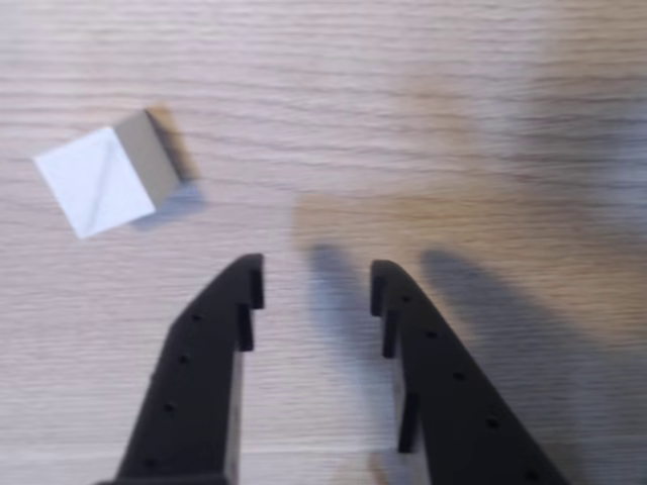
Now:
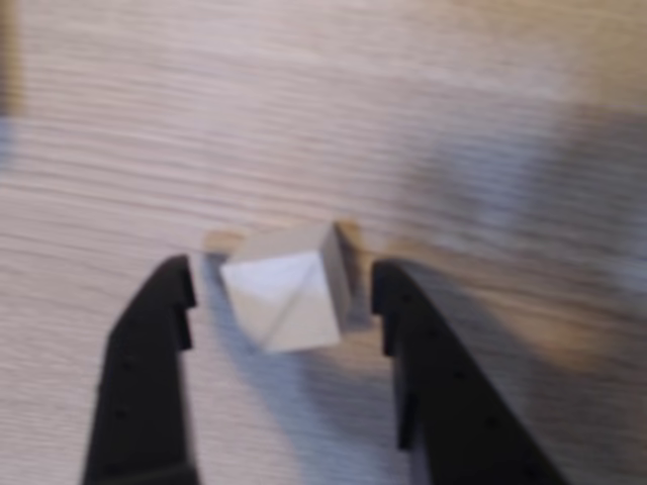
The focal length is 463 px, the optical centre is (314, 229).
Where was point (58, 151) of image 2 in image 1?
out of view
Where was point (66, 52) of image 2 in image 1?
out of view
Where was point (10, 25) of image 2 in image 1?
out of view
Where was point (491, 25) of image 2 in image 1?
out of view
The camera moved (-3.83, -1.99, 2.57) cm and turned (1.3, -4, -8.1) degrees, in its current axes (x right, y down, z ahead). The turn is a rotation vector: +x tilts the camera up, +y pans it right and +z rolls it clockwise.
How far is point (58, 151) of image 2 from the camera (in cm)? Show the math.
Same point in image 1: out of view, so can't triangulate
Depth by eye ≈ 14.1 cm
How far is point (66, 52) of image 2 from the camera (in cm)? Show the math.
Same point in image 1: out of view, so can't triangulate
Depth by eye ≈ 13.0 cm
